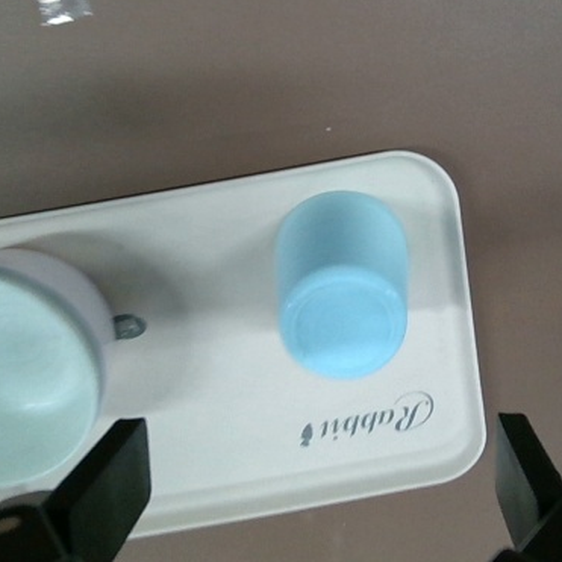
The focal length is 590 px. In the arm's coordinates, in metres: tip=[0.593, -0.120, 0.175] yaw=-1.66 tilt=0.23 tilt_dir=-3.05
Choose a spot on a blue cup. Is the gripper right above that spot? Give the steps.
Blue cup: pixel (343, 244)
Going straight down, the gripper lands at: (328, 286)
Gap right in the image ≈ 0.007 m
Gap up in the image ≈ 0.011 m
Image right, in the arm's axes = (cos(yaw), sin(yaw)) = (cos(-1.66), sin(-1.66)) = (-0.089, -0.996)
Image up, in the arm's axes = (-sin(yaw), cos(yaw)) = (0.996, -0.089)
Move = gap right * image right + gap up * image up = 0.007 * (-0.089, -0.996) + 0.011 * (0.996, -0.089) = (0.010, -0.008) m
Target = tip + move = (0.593, -0.120) + (0.010, -0.008) = (0.603, -0.128) m
Length of the move = sqrt(0.010^2 + (-0.008)^2) = 0.013 m
Lined up (within 0.02 m)? 0.013 < 0.02, so yes
